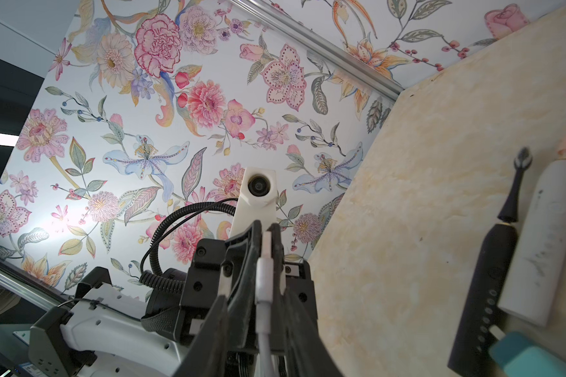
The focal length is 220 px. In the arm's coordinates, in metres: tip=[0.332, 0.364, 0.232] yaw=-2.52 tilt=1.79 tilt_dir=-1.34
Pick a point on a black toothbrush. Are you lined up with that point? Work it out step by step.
Black toothbrush: at (489, 278)
Spot straight below the gripper: (257, 309)
Offset right in the picture ≈ 0.081 m
Offset up in the picture ≈ 0.098 m
Picture right, in the arm's axes = (cos(yaw), sin(yaw)) = (cos(-2.52), sin(-2.52)) = (-0.813, -0.582)
Picture up, in the arm's axes = (-sin(yaw), cos(yaw)) = (0.582, -0.813)
Move = offset right · picture right + offset up · picture up = 0.081 · (-0.813, -0.582) + 0.098 · (0.582, -0.813) = (-0.009, -0.127) m
Goal = tip + move = (0.332, 0.364) + (-0.009, -0.127) = (0.323, 0.237) m
Length of the move = √((-0.009)² + (-0.127)²) = 0.127 m
Lined up (within 0.02 m)? 0.127 ≥ 0.02, so no
